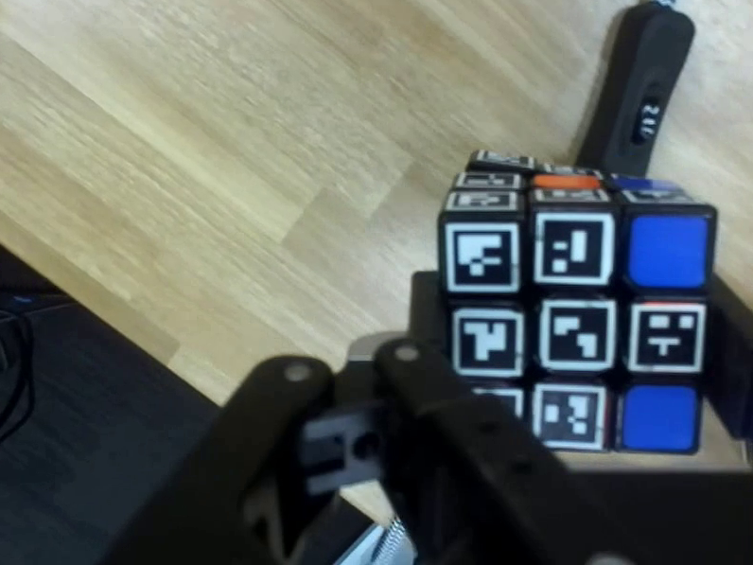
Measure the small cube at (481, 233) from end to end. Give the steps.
Actual size ≈ 2.1 cm
Endpoints: (481, 191), (481, 293)
Size in pixels = 293 - 191 = 102 px
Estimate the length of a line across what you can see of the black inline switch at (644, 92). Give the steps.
Actual size ≈ 1.9 cm
Endpoints: (605, 80), (669, 101)
Size in pixels = √((669 - 605)² + (101 - 80)²) = 67 px
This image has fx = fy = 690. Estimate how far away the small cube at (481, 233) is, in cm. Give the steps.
Depth = focal length · actual size / size in pixels = 690 · 2.1 / 102 = 14.2 cm
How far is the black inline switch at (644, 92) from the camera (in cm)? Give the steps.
Depth = focal length · actual size / size in pixels = 690 · 1.9 / 67 = 19.6 cm
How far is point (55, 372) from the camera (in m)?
1.059
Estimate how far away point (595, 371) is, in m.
0.142
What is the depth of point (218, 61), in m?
0.215
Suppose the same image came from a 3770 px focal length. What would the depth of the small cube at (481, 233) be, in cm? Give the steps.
Depth = focal length · actual size / size in pixels = 3770 · 2.1 / 102 = 77.6 cm
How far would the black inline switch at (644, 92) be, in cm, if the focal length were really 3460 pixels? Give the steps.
Depth = focal length · actual size / size in pixels = 3460 · 1.9 / 67 = 98.1 cm
